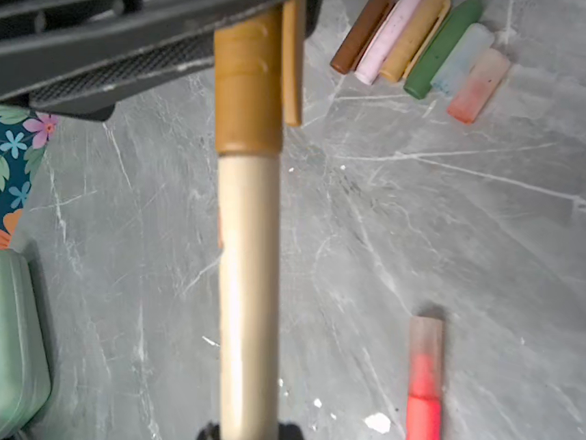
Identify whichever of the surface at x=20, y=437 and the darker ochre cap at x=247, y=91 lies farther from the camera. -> The surface at x=20, y=437
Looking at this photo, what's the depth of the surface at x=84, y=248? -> About 43.6 cm
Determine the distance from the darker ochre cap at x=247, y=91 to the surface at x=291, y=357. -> About 23.2 cm
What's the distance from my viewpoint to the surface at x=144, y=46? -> About 8.2 cm
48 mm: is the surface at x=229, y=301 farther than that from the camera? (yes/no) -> Yes
